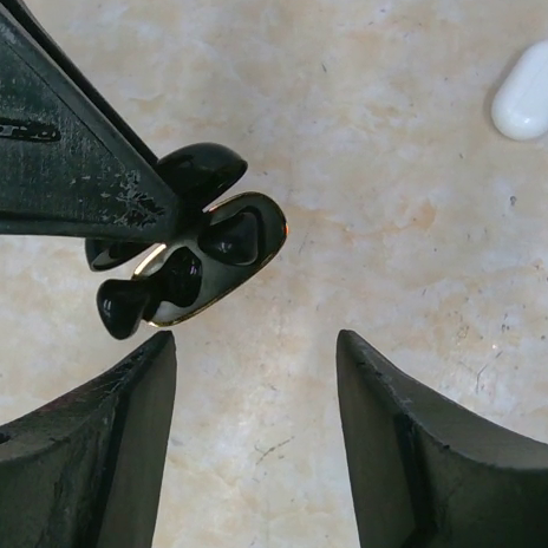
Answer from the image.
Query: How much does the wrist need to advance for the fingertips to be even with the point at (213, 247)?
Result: 0.8 in.
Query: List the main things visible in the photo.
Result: Glossy black objects, a white object, dark gripper parts, a beige mottled surface
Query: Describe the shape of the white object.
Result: Elongated with rounded ends
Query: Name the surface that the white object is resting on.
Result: The beige mottled surface
